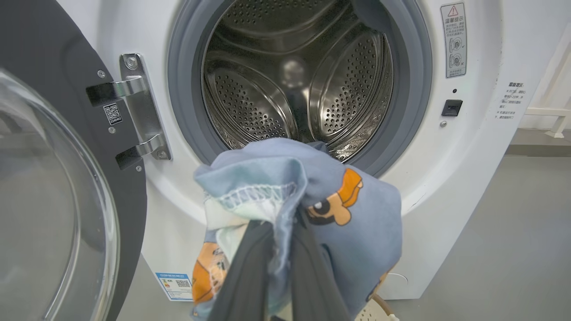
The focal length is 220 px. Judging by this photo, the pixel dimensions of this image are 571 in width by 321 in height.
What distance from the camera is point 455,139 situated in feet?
1.000

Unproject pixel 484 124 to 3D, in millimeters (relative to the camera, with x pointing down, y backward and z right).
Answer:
(-40, -279, 264)

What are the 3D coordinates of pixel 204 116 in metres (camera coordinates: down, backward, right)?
(-0.059, -0.340, -0.123)

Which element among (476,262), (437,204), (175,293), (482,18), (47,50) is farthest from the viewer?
(476,262)

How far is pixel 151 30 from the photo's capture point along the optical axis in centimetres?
23.9

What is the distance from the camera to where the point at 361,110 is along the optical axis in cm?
64.4

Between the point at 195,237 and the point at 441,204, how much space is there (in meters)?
0.410

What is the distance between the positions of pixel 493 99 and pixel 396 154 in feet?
0.434

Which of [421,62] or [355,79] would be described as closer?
[421,62]

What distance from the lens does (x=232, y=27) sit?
512 mm

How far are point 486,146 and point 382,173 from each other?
0.144 m

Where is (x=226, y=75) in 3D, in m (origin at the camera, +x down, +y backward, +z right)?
(-0.217, -0.598, -0.157)

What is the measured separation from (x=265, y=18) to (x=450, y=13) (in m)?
0.380

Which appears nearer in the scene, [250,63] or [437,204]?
[437,204]

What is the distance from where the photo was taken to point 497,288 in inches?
20.54

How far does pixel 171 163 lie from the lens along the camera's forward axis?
324 mm

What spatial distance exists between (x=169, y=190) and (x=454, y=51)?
0.427m

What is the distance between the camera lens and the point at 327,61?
1.869 ft

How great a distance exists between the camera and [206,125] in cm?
34.0

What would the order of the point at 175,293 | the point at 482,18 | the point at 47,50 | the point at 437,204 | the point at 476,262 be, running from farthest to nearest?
the point at 476,262, the point at 175,293, the point at 437,204, the point at 482,18, the point at 47,50

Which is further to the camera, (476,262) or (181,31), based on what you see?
(476,262)

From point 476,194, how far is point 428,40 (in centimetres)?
25.7

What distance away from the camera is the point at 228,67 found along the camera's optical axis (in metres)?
0.584
